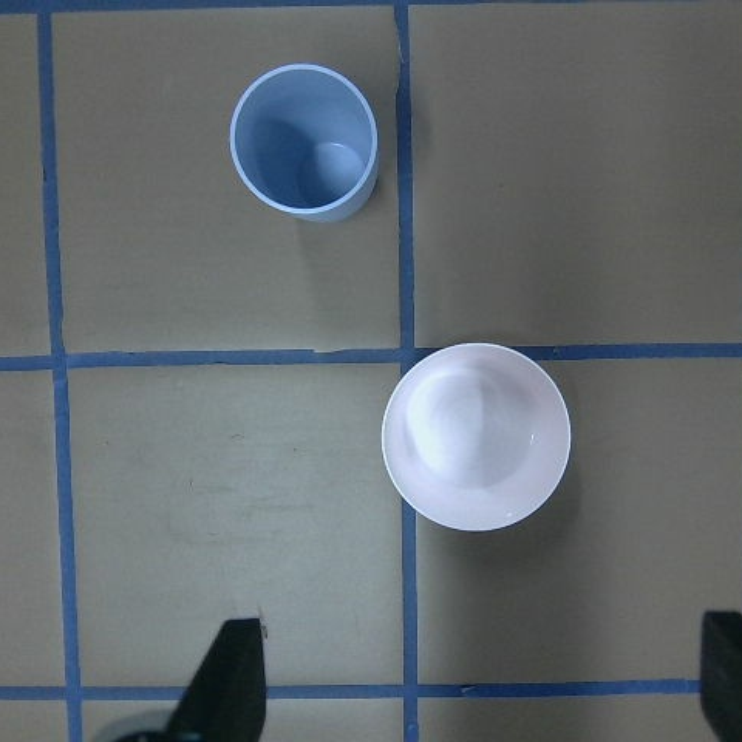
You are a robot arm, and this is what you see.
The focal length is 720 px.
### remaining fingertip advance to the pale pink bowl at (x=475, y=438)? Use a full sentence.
The remaining forward travel before the fingers are even with the pale pink bowl at (x=475, y=438) is 33.6 cm.

